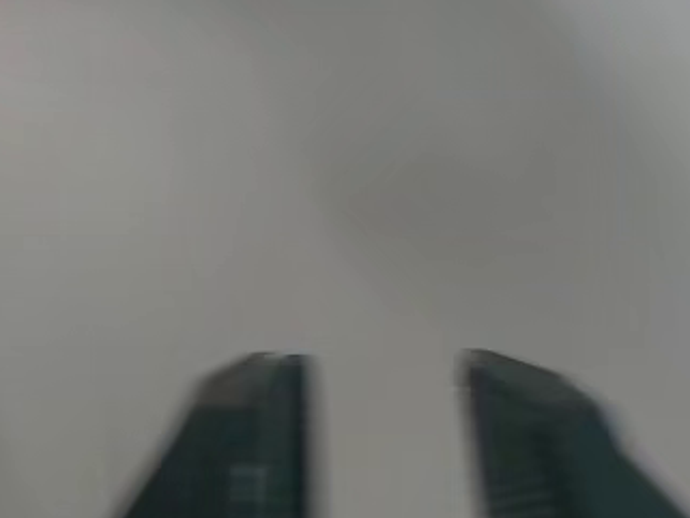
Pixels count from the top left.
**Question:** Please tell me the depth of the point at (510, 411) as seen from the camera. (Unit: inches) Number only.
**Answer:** 3

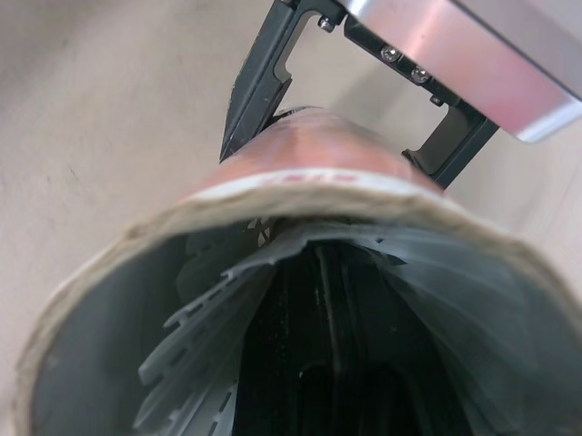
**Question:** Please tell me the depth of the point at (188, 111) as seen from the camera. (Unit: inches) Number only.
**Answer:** 7

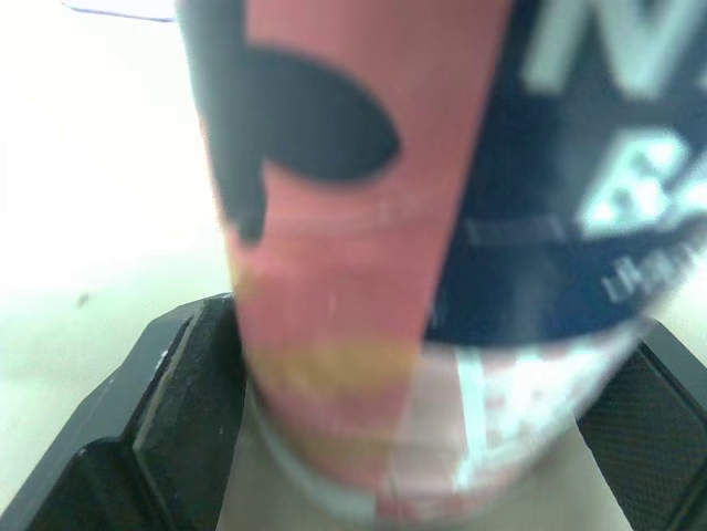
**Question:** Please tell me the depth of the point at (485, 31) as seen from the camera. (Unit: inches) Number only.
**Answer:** 2

